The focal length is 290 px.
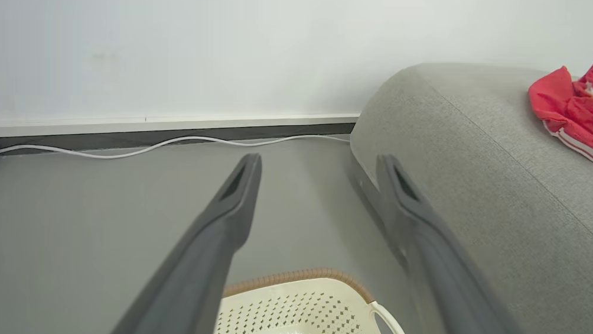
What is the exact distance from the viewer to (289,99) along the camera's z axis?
0.635m

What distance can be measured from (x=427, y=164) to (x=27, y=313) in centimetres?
57.1

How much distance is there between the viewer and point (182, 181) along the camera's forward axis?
54.2 centimetres

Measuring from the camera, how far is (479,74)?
47.5 centimetres

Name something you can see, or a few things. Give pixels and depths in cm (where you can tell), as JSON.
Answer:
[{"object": "white cable", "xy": [116, 156]}, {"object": "seat", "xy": [492, 192], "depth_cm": 36.0}, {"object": "basket", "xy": [296, 316], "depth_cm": 40.8}]

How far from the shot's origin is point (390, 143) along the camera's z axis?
496 mm

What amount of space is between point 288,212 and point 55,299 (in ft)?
1.182

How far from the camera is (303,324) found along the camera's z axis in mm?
422

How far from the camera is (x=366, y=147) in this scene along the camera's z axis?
55.0 cm

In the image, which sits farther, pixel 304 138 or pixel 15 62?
pixel 304 138

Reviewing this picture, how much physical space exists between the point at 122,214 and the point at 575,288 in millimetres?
607

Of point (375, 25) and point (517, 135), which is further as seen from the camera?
point (375, 25)

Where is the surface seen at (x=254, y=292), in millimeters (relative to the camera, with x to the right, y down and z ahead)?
(-48, 143, 338)

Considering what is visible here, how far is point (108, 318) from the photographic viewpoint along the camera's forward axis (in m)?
0.382

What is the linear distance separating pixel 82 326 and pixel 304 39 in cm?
54.8

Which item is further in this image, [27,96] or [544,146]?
[27,96]

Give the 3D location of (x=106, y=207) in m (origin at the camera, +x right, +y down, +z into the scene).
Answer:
(-0.305, 0.065, 0.474)

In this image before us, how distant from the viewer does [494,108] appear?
40.2 centimetres
